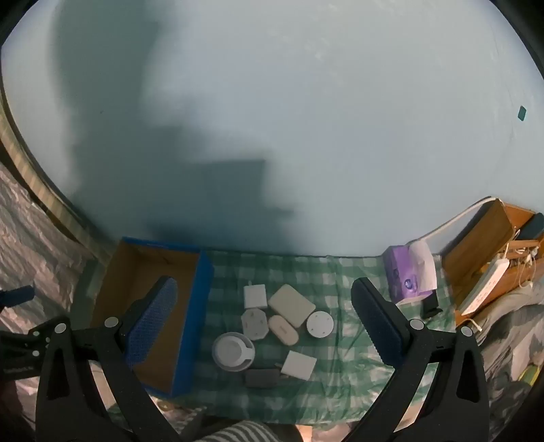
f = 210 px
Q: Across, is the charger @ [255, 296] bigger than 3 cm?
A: Yes.
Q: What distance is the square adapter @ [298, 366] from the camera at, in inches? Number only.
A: 13.5
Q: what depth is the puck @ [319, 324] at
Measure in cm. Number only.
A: 38.0
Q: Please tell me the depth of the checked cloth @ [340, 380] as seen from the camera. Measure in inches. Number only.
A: 12.6
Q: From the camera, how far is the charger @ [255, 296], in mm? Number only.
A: 423
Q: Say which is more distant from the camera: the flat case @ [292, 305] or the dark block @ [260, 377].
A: flat case
